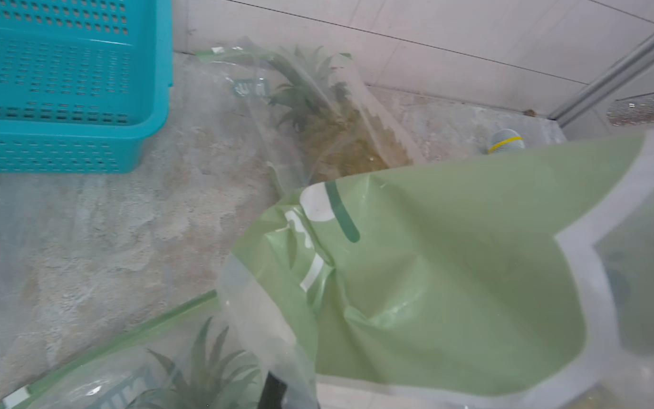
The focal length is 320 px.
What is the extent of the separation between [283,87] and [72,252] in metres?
0.29

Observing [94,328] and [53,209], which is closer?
[94,328]

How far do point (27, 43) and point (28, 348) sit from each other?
1.079 ft

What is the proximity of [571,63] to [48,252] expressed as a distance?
83.8 centimetres

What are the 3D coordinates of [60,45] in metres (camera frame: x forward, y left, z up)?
(0.350, 0.327, 0.182)

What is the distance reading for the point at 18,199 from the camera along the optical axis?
0.868 feet

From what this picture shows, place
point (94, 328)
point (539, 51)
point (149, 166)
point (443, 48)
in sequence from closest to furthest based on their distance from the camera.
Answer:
point (94, 328), point (149, 166), point (443, 48), point (539, 51)

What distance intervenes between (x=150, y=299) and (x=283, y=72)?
0.29m

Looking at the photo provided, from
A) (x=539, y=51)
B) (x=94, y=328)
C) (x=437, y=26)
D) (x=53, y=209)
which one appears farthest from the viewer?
(x=539, y=51)

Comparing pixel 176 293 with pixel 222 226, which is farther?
pixel 222 226

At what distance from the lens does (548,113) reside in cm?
75.3

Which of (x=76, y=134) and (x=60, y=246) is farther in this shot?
(x=60, y=246)

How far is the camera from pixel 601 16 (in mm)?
557

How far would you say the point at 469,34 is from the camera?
1.765ft

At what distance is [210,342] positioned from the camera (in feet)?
0.92

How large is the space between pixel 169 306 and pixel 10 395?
120 millimetres

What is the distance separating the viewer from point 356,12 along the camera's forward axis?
18.34 inches

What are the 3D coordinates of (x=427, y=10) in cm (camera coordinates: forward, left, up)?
(48.6, -14.6, 27.1)

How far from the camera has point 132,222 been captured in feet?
0.97

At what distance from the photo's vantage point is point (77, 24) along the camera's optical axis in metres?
0.35

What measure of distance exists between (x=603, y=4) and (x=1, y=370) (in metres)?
0.85

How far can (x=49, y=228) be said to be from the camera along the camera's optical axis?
26.5 centimetres

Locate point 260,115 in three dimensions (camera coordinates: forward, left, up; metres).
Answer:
(0.410, 0.091, 0.110)
